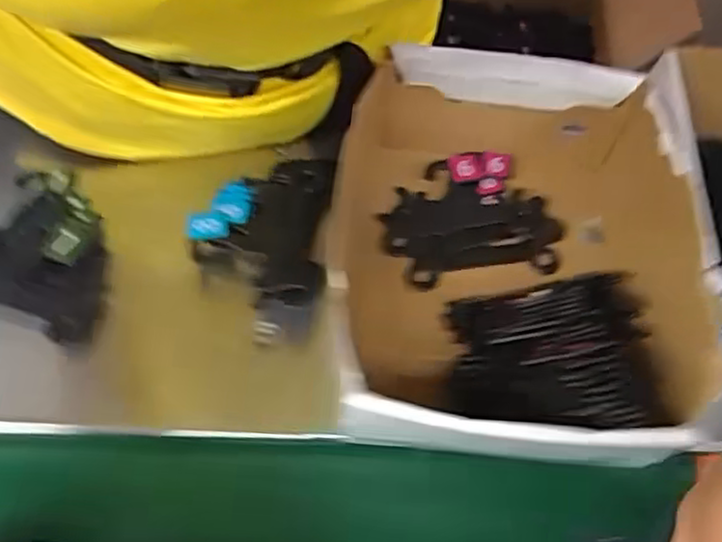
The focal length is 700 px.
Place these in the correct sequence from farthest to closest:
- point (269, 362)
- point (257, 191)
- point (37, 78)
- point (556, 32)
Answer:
point (556, 32), point (269, 362), point (257, 191), point (37, 78)

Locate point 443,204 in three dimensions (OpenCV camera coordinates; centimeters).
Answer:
(5.9, -4.7, 49.5)

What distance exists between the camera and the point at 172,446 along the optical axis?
0.501 metres

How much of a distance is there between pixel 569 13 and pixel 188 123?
46.54 inches

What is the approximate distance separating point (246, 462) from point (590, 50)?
3.828ft

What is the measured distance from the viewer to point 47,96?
0.427m

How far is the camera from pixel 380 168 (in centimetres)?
49.9

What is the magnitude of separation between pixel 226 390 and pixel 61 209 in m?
0.257

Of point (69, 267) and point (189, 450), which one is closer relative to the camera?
point (69, 267)

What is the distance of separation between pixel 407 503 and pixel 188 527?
14.8 centimetres

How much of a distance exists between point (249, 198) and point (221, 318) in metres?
0.222

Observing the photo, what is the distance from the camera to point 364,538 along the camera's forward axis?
46.7 cm

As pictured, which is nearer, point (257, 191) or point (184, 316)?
point (257, 191)

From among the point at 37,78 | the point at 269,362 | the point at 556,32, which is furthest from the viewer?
the point at 556,32

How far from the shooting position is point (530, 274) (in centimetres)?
46.5

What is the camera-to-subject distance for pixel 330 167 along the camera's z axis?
470mm

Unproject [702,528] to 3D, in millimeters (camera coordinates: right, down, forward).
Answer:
(117, 88, 239)

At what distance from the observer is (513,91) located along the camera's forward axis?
0.463m

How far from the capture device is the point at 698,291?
370 mm

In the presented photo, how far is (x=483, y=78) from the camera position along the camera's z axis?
456 mm

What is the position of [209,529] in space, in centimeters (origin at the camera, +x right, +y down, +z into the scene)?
(-10.1, 17.4, 47.8)

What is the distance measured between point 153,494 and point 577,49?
1220 mm
